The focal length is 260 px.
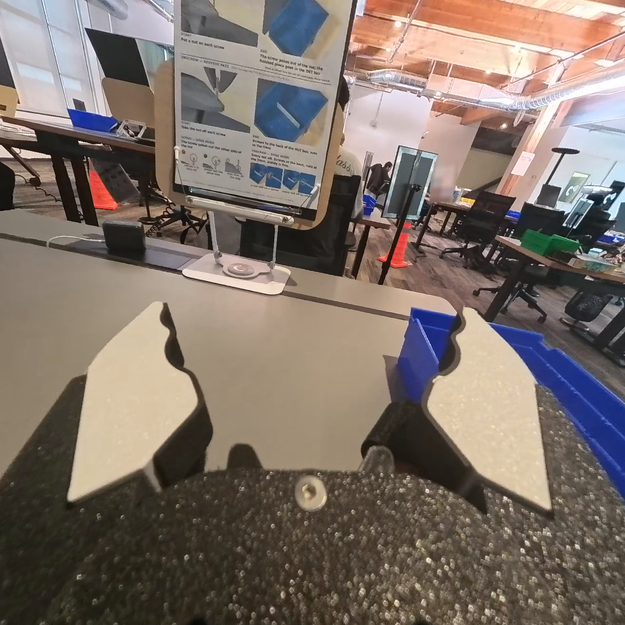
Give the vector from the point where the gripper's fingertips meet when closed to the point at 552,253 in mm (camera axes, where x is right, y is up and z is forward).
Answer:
(1690, 409, 1703)

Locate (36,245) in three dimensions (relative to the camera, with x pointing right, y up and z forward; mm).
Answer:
(-597, 145, 567)

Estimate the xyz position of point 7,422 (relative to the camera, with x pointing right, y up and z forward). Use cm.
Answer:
(-29.6, -10.6, 25.5)

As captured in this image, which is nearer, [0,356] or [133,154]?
[0,356]

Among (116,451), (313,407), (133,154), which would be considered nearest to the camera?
(116,451)

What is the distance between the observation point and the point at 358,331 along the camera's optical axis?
51.5 centimetres

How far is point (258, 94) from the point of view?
1.509ft

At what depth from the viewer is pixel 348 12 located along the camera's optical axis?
1.379 feet

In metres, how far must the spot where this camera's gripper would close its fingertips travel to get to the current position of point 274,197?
0.439

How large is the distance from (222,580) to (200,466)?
0.256 meters

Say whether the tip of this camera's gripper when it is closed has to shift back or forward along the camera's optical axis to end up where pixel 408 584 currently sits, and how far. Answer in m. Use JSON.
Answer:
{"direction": "back", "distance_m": 0.104}

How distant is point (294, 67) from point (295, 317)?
0.433 metres

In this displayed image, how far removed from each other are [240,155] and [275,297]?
0.280m

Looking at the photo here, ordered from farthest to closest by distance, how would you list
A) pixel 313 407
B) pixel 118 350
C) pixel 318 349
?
pixel 318 349
pixel 313 407
pixel 118 350

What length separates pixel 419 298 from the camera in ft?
2.340

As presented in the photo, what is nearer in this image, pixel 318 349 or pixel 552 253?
pixel 318 349

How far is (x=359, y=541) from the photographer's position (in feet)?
0.142

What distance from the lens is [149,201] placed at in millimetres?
3815

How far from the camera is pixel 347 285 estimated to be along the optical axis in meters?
0.693

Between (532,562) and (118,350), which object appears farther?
(118,350)

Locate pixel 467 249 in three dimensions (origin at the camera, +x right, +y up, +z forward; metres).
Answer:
(2.369, 0.969, 4.013)

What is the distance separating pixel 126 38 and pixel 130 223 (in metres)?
1.822

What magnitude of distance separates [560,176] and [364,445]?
7.134m

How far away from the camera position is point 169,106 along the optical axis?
47.2 centimetres

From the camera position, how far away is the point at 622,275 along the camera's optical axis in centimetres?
170.3

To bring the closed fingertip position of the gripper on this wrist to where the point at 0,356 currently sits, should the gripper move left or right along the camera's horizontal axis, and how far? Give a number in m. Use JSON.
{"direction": "left", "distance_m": 0.375}
